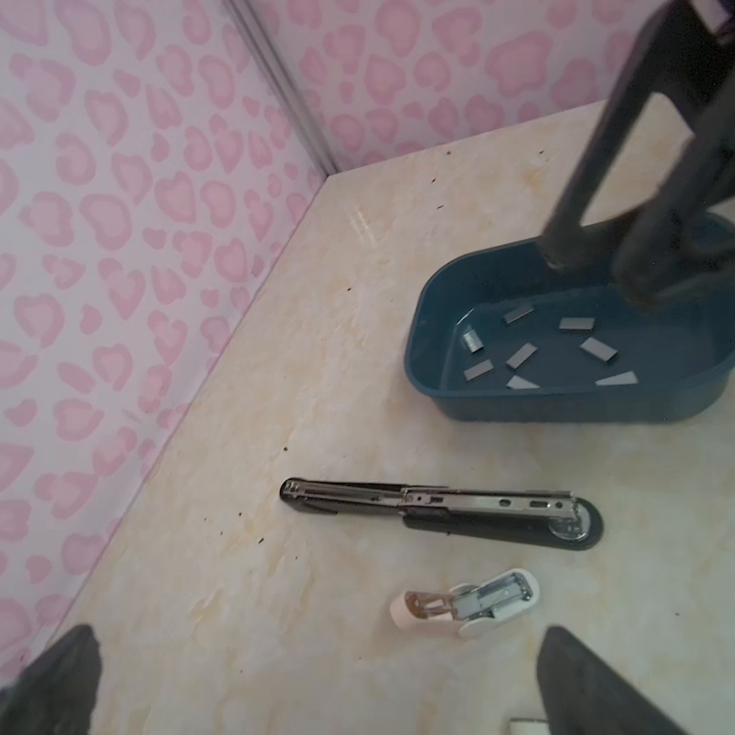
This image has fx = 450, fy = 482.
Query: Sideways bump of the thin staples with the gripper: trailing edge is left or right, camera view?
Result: Left.
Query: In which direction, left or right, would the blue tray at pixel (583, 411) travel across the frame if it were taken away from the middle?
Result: Right.
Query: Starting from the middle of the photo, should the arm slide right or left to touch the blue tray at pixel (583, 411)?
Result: Right.
